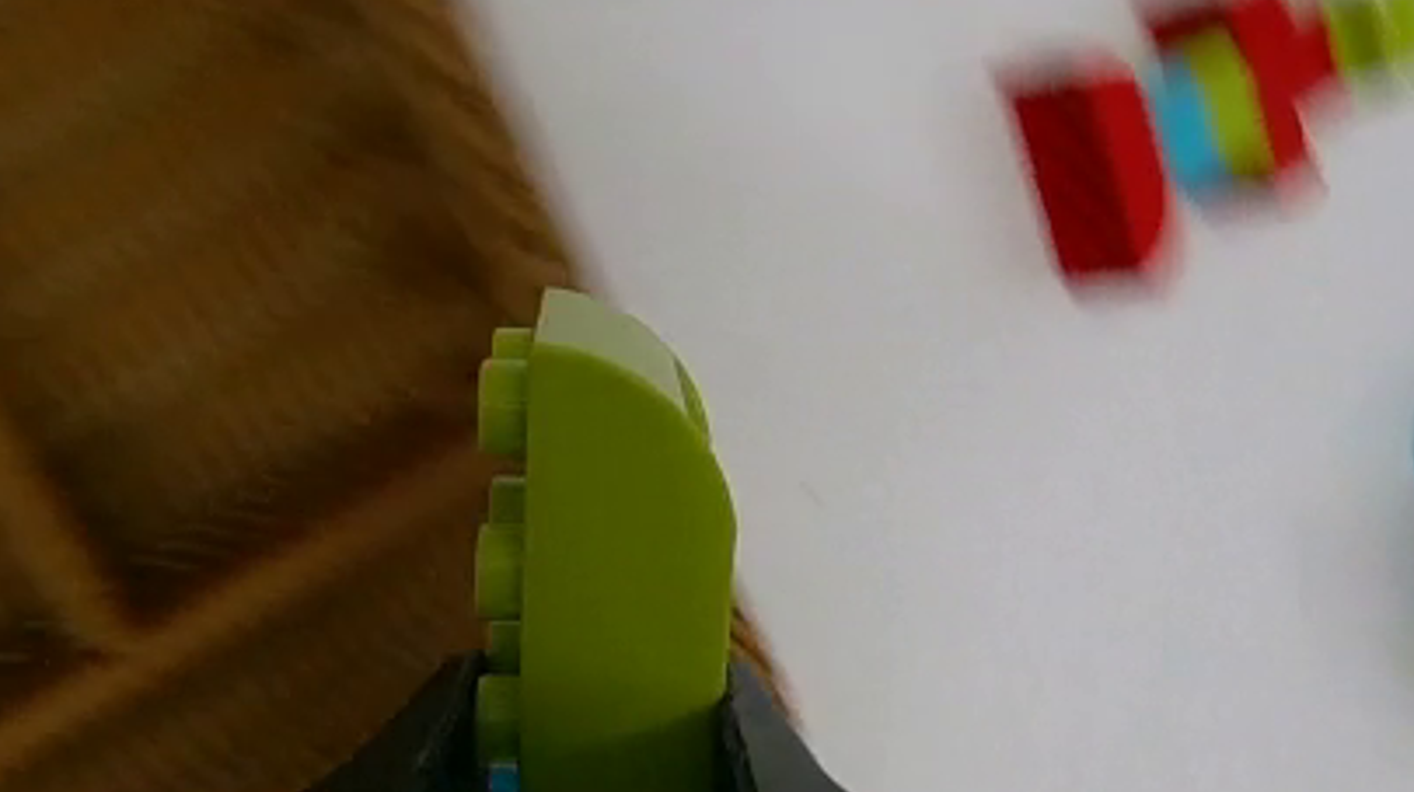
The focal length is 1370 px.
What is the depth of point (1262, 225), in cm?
42.9
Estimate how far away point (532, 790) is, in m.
0.130
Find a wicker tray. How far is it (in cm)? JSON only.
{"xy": [19, 511], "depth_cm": 21.5}
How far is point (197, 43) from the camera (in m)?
0.266
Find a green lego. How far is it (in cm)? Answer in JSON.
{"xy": [609, 546], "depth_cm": 12.4}
